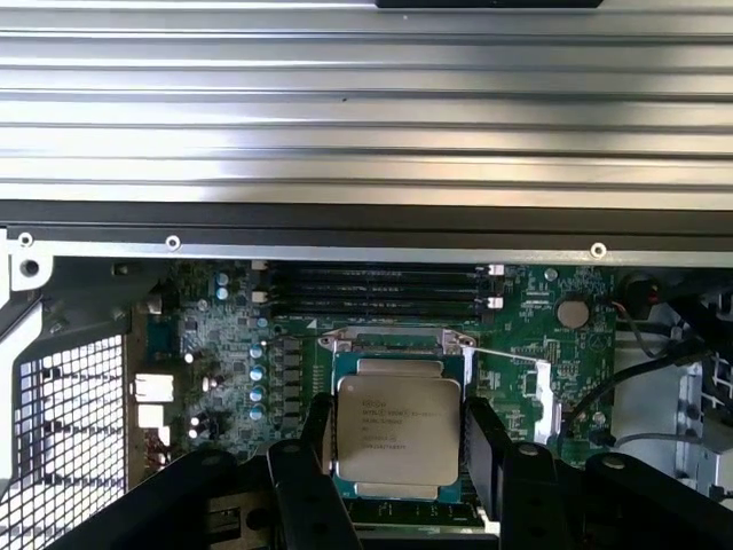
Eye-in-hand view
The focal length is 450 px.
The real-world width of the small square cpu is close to 4 centimetres.
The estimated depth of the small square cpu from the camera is 14 centimetres.
